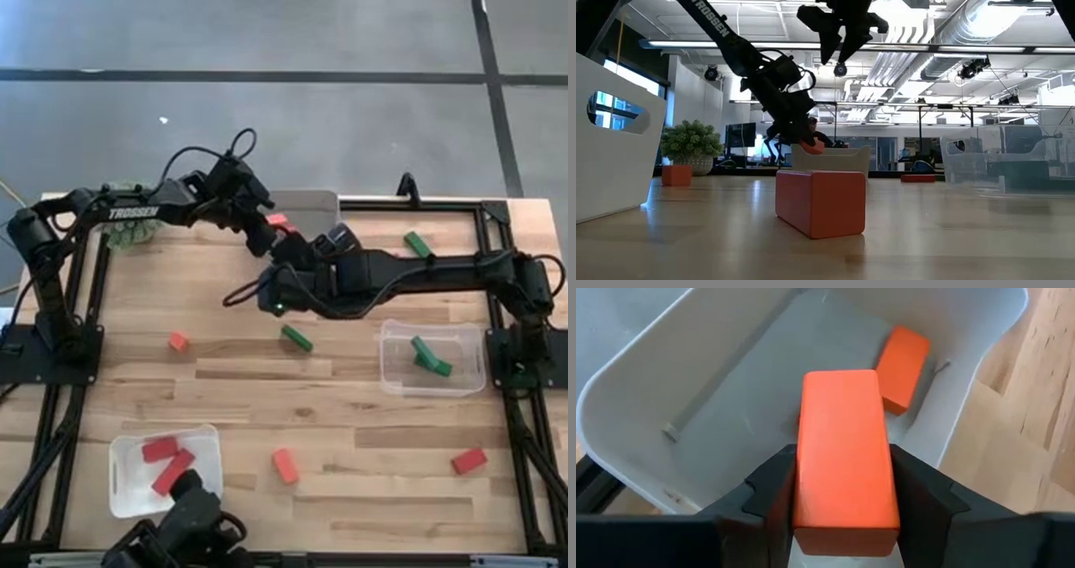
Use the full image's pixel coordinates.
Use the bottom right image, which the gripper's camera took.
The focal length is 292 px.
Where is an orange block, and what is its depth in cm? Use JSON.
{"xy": [845, 456], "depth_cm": 9.3}
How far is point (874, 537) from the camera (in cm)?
8.5
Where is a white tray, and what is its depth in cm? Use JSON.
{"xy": [634, 388], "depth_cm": 12.2}
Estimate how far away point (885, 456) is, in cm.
9.2
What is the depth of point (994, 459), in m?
0.205
